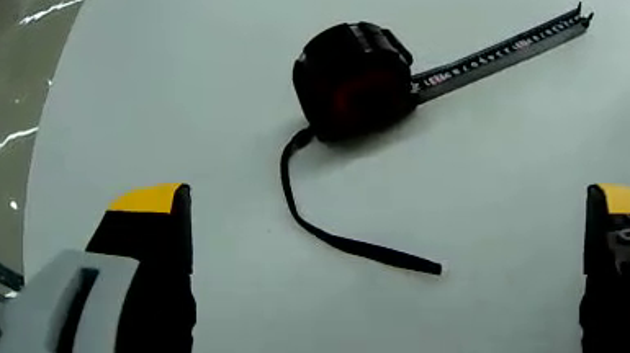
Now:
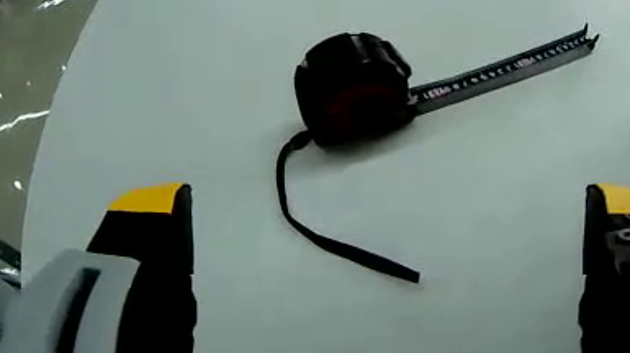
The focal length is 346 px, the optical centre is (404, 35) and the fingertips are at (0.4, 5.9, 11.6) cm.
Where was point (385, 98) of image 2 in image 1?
[388, 88]
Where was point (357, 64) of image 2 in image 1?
[359, 54]
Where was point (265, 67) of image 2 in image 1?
[259, 65]
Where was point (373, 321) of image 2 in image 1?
[377, 317]
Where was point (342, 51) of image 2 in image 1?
[343, 42]
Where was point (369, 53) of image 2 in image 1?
[370, 42]
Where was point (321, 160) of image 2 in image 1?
[325, 157]
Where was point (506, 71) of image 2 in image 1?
[505, 53]
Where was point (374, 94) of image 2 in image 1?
[378, 84]
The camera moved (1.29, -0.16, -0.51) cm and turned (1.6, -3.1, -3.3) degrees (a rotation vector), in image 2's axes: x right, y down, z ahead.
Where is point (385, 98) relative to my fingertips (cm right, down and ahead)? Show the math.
Match in image 1: (388, 88)
Lens distortion: small
Without the rotation = (388, 88) rotated by (-1.6, 3.1, 3.3) degrees = (403, 97)
Disparity in x = 403 - 385 = 18 px
Pixels from centre = 403 - 404 = -1 px
Depth = (focal length · move right - pixels from centre · move ahead) / disparity = (346 · 1.29 - (-1) · (-0.51)) / 18 = (446.34 - 0.51) / 18 = 445.83 / 18 = 24.8 cm
Right of the camera = (x - centre x) · depth / focal length = (385 - 404) · 24.8 / 346 = -1.4 cm
Down from the camera = (y - centre y) · depth / focal length = (98 - 35) · 24.8 / 346 = 4.5 cm
Offset = (right, down, depth) - fingertips = (-1.4, 4.5, 24.8) - (0.4, 5.9, 11.6) = (-1.8, -1.4, 13.2) cm
Between the fingers? no
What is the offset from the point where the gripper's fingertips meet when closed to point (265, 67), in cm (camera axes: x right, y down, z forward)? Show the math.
Match in image 1: (259, 65)
Lens distortion: too large to triangulate
Depth by eye ≈ 33.4 cm
Right of the camera ≈ -14.2 cm
Down from the camera ≈ 3.3 cm
Offset = (right, down, depth) - fingertips = (-14.2, 3.3, 33.4) - (0.4, 5.9, 11.6) = (-14.6, -2.6, 21.8) cm
Between the fingers? no
